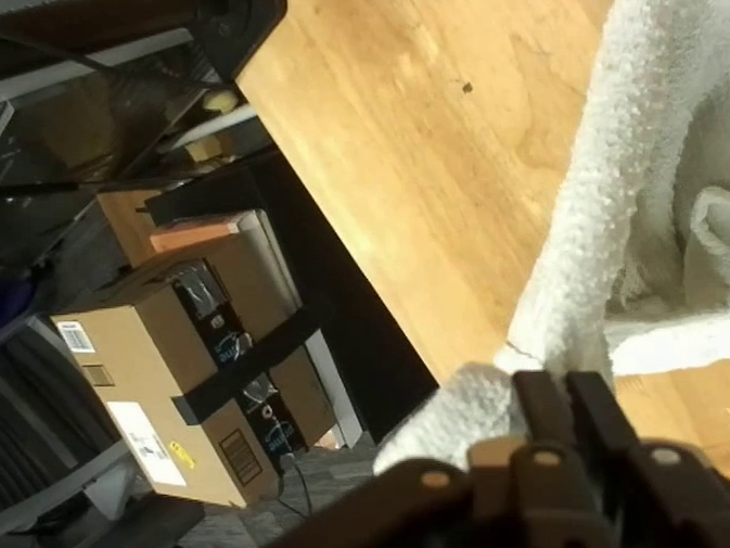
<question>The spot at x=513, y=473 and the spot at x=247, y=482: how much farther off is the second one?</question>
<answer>3.3 ft</answer>
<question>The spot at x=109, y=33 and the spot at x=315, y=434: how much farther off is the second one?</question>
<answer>2.6 ft</answer>
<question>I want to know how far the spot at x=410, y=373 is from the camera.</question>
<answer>4.5 ft</answer>
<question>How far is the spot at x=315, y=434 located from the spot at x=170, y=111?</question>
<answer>2.8 ft</answer>
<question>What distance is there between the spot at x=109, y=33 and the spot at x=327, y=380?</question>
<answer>2.9 ft</answer>
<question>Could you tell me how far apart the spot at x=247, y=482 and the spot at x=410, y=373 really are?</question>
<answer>1.2 ft</answer>
